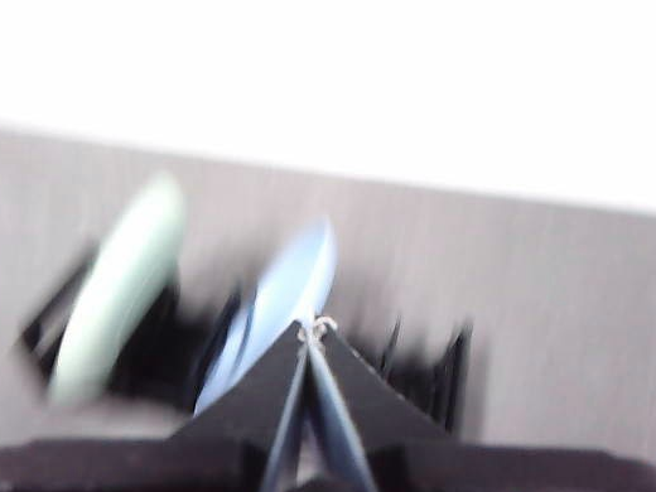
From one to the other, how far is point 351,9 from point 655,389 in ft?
1.75

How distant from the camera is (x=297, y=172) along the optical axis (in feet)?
2.66

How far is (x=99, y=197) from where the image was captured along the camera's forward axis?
30.38 inches

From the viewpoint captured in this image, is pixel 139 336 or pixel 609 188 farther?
pixel 609 188

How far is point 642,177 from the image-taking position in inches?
29.47

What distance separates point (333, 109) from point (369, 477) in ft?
2.48

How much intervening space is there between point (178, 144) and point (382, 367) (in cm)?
49.8

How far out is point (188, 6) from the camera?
0.74m

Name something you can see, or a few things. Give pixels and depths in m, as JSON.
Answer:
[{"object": "green plate", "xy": [121, 288], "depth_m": 0.467}, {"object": "blue plate", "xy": [285, 293], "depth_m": 0.497}]

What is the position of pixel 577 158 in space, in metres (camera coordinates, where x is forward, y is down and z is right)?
(0.755, -0.116, 0.327)

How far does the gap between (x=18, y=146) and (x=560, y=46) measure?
2.530 ft

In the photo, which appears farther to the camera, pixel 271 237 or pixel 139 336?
pixel 271 237

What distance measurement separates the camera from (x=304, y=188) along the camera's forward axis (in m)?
0.78

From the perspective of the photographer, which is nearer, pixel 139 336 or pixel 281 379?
pixel 281 379

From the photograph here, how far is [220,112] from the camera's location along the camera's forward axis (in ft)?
2.78

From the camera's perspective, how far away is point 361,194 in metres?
0.77

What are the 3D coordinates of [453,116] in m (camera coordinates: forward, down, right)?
(0.759, -0.173, 0.168)

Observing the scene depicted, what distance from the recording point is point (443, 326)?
2.009 feet
